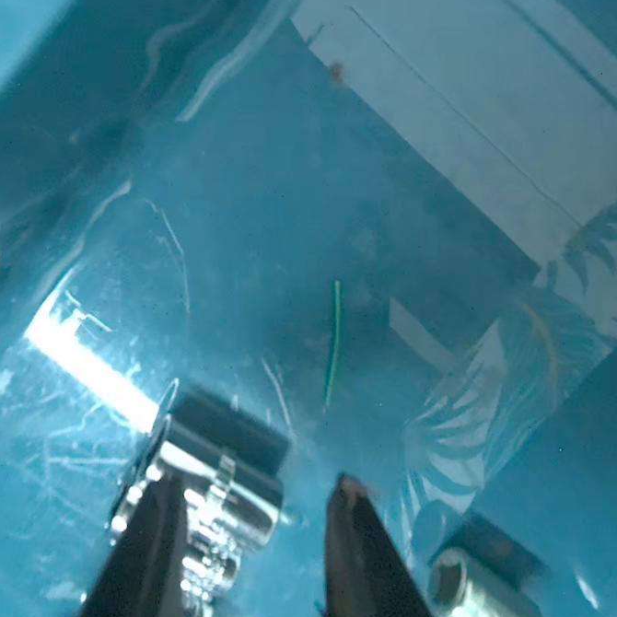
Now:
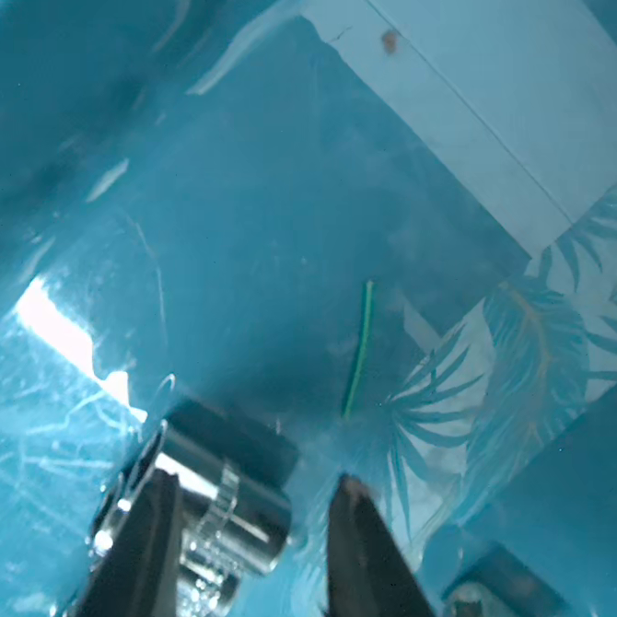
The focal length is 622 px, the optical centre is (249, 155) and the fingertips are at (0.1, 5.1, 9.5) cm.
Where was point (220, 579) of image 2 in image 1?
[224, 554]
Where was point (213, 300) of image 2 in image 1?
[203, 307]
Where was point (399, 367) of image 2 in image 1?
[374, 358]
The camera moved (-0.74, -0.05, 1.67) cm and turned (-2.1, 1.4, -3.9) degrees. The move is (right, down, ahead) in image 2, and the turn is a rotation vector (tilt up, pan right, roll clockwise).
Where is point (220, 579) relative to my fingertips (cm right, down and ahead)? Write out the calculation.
Match in image 1: (224, 554)
Lens distortion: small
Without the rotation = (224, 554) rotated by (2.1, -1.4, 3.9) degrees = (184, 520)
Disparity in y = 520 - 579 = -59 px
Pixels from centre = 520 - 155 = 365 px
Depth = (focal length × move down - pixels from centre × move ahead) / disparity = (622 × (-0.05) - 365 × 1.67) / (-59) = (-31.1 - 609.55) / (-59) = -640.65 / (-59) = 10.9 cm
Right of the camera ≈ -0.5 cm
Down from the camera ≈ 7.0 cm
Offset = (right, down, depth) - fingertips = (-0.5, 7.0, 10.9) - (0.1, 5.1, 9.5) = (-0.6, 1.9, 1.4) cm
Between the fingers? no
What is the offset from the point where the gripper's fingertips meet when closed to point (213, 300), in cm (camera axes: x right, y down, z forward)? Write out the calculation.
Match in image 1: (203, 307)
Lens distortion: small
Without the rotation = (203, 307) rotated by (2.1, -1.4, 3.9) degrees = (179, 279)
Disparity in x = 179 - 213 = -34 px
Pixels from centre = 179 - 249 = -70 px
Depth = (focal length × move right - pixels from centre × move ahead) / disparity = (622 × (-0.74) - (-70) × 1.67) / (-34) = (-460.28 - (-116.9)) / (-34) = -343.38 / (-34) = 10.1 cm
Right of the camera ≈ -0.6 cm
Down from the camera ≈ 2.2 cm
Offset = (right, down, depth) - fingertips = (-0.6, 2.2, 10.1) - (0.1, 5.1, 9.5) = (-0.7, -2.9, 0.6) cm
Between the fingers? no
